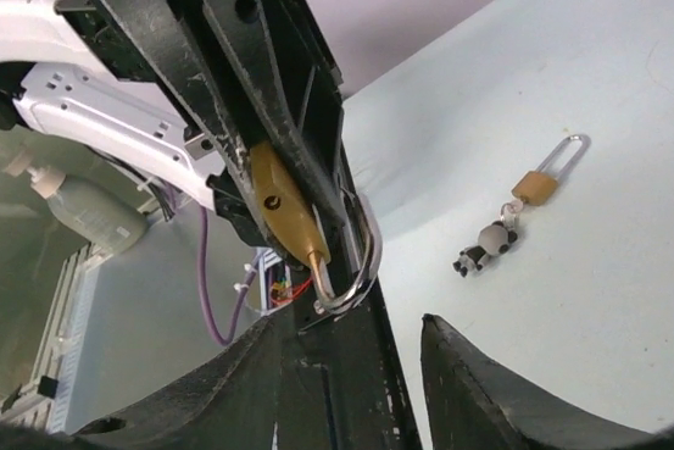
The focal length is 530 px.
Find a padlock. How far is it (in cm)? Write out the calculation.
Pixel: (533, 190)
Opposite edges: (521, 202), (587, 136)
Size in the image = √((587 - 521)² + (202 - 136)²) = 93 px
True size ≈ 8.6 cm
Distance from the camera = focal length · true size / size in the image = 530 · 8.6 / 93 = 49.0 cm
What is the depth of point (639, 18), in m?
0.508
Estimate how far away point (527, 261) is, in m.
0.435
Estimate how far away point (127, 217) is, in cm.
82.3
